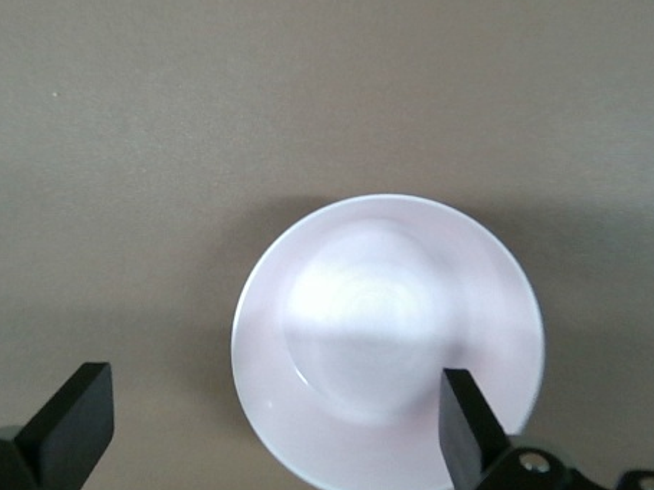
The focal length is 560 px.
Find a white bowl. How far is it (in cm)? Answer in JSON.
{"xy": [385, 290], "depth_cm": 24.9}
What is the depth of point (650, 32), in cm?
25.4
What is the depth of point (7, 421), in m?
0.258
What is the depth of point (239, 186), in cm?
25.6
